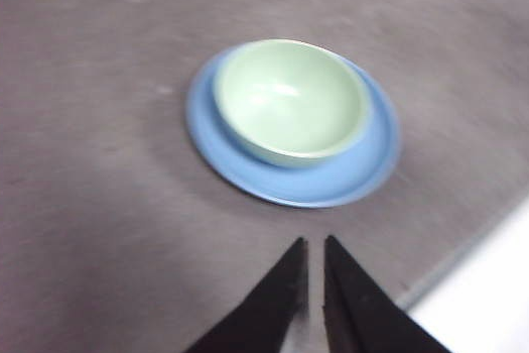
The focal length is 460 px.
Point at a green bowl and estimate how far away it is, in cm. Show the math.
Location: (292, 102)
Opposite edges: (232, 53), (346, 148)
Size in the image = √((346 − 232)² + (148 − 53)²) = 148 px
Real size ≈ 13.7 cm
Distance from the camera = focal length × real size ÷ size in the image = 460 × 13.7 ÷ 148 = 42.6 cm
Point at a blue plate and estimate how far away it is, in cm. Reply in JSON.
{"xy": [346, 178], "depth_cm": 42.9}
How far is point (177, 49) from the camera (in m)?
0.489
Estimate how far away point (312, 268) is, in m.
0.378
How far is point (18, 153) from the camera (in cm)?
38.2
